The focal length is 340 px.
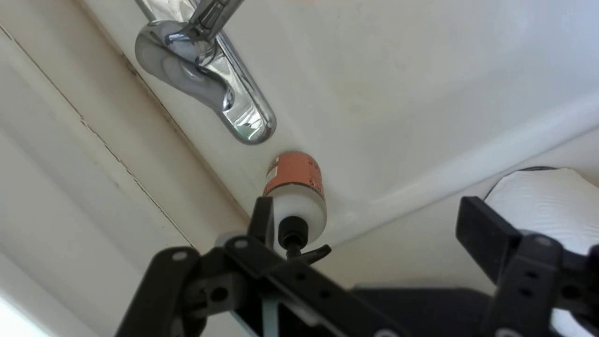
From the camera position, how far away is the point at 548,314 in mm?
77

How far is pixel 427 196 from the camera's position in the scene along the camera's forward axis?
17.58 inches

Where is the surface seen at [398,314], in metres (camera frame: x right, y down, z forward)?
(0.024, 0.036, 0.085)

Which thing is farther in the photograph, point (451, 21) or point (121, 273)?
point (451, 21)

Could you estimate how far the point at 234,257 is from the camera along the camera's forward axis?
0.354 ft

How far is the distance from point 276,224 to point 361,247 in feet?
0.69

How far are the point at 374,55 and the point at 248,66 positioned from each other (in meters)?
0.14

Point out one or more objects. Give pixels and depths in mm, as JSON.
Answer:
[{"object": "orange-labelled bottle", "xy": [299, 201], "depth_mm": 314}]

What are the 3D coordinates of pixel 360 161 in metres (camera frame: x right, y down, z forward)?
(0.074, -0.011, 0.429)

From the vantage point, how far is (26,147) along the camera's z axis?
0.26 meters

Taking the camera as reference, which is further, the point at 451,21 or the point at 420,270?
the point at 420,270

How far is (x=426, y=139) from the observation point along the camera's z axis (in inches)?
16.36

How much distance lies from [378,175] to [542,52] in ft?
0.73

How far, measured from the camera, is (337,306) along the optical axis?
79mm

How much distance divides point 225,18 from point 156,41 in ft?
0.28

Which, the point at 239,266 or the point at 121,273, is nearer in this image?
the point at 239,266

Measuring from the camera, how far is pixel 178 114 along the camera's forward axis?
40.2 cm

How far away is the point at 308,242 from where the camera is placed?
0.33 metres
